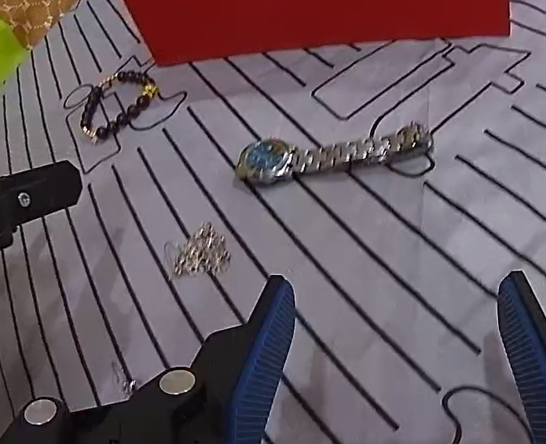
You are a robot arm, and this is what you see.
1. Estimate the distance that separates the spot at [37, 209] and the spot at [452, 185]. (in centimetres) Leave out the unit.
16.6
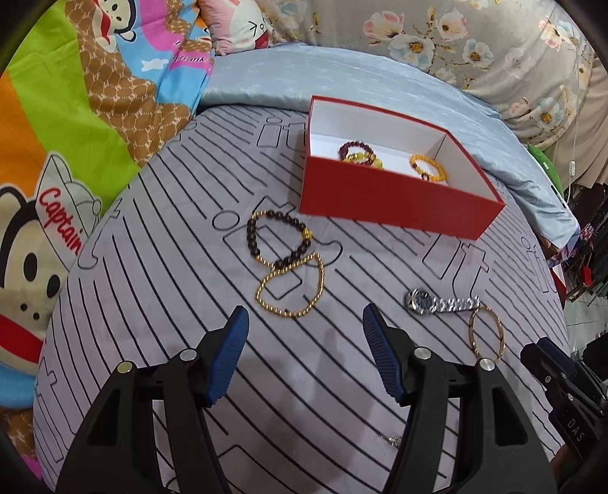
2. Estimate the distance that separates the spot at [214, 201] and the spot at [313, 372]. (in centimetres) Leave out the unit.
18.2
